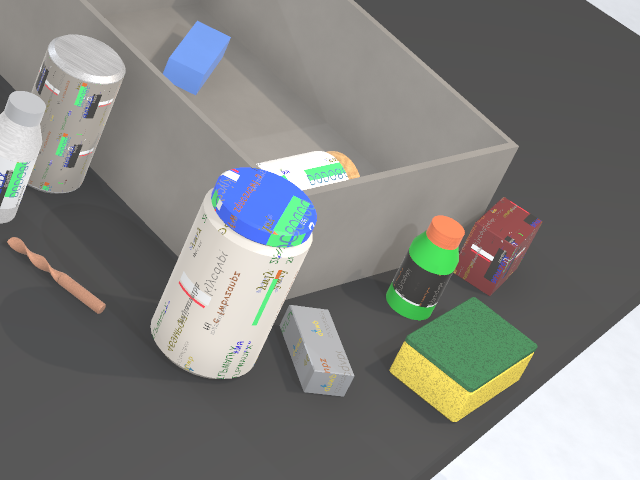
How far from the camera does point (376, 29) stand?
1.98m

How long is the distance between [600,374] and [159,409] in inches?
83.74

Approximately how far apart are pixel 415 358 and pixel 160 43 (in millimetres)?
473

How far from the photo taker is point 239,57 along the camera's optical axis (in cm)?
208.0

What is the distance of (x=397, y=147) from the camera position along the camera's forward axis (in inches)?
78.28

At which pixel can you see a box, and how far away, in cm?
(316, 351), 170.9 cm

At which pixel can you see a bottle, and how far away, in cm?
[426,269], 181.2 cm

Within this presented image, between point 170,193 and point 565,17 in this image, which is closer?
point 170,193

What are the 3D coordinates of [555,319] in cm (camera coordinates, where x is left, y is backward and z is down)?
(-21.2, -192.7, 7.2)

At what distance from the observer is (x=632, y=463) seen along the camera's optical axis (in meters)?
3.48

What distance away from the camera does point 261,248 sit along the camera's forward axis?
1.59 metres

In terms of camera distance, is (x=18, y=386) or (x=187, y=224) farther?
(x=187, y=224)

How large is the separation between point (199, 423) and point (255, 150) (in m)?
0.40

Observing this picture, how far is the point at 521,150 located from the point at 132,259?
0.54m

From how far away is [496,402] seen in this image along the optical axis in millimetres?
1790

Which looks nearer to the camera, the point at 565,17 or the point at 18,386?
the point at 18,386

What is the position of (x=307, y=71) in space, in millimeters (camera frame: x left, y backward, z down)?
(12, -2050, -161)

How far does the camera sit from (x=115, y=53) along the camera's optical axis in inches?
69.32

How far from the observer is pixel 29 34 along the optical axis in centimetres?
186.4
